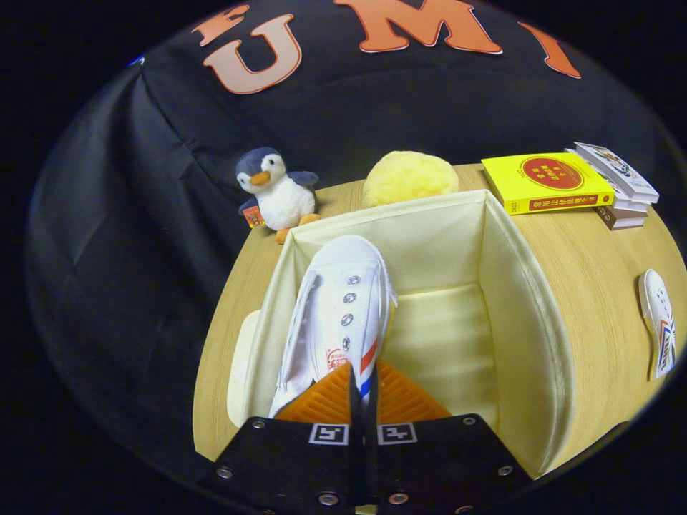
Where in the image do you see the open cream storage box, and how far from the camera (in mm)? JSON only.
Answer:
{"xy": [512, 300], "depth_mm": 153}

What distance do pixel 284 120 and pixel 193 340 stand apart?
37.03 inches

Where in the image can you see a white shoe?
[337, 308]

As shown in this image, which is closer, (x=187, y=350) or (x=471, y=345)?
(x=471, y=345)

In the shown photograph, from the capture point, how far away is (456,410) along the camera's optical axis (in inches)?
6.90

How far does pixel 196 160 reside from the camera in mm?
687

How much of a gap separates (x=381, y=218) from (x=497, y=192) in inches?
12.27

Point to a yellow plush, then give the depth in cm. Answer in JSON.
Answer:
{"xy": [408, 176], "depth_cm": 32.7}

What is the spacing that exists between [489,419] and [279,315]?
0.250 m

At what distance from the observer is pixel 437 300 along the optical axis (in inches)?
11.01

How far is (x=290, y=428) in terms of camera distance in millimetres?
60

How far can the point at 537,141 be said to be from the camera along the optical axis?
0.397 meters

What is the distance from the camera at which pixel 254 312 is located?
419mm

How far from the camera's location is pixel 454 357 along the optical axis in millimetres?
221

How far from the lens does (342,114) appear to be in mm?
526

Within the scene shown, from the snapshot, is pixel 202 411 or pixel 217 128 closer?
pixel 202 411

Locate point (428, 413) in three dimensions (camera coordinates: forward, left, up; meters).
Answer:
(0.073, -0.034, -0.075)

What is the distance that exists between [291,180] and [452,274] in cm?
37.5

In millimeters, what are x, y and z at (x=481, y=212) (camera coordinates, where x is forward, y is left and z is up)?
(185, -126, 50)

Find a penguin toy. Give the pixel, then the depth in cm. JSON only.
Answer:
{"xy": [275, 189], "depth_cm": 45.4}

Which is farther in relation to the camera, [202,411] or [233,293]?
[233,293]
